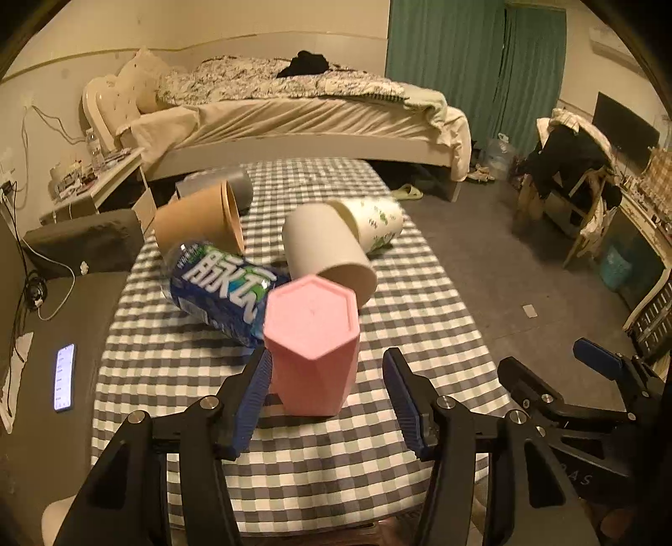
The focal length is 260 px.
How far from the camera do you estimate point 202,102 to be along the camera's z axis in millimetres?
972

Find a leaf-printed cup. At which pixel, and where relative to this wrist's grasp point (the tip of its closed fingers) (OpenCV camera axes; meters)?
[378, 221], offset (0.055, -0.105, 0.134)

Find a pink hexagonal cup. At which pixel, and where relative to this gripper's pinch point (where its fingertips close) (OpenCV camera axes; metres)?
[313,349], offset (-0.006, -0.006, -0.013)

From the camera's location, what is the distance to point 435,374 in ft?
0.671

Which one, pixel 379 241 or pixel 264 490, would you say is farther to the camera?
pixel 379 241

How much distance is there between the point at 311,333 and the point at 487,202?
2003 millimetres

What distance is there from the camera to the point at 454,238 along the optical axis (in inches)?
48.09

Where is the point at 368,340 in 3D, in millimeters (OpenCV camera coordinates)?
(38, 48, 228)

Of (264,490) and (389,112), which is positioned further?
(389,112)

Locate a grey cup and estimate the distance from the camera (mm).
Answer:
[240,185], 321 mm

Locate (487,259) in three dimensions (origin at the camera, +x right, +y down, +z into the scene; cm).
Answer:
(81.7, -14.1, 112.8)

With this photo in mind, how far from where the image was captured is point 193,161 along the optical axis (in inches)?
42.01

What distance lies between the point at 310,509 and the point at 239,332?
141 mm

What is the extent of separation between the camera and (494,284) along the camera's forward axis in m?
1.013

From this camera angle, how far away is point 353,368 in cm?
15.6

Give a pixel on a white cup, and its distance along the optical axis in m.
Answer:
(328, 252), 0.202 m

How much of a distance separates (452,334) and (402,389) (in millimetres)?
175

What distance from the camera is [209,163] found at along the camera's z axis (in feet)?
3.595

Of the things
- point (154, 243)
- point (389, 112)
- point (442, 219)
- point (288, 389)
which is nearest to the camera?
point (288, 389)

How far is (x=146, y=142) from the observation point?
3.009 feet

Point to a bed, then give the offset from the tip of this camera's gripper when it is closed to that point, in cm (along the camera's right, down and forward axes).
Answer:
(294, 118), offset (-15.2, -84.2, 90.6)

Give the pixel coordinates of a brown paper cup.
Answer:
[198,223]

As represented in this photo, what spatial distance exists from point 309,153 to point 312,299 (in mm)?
1232
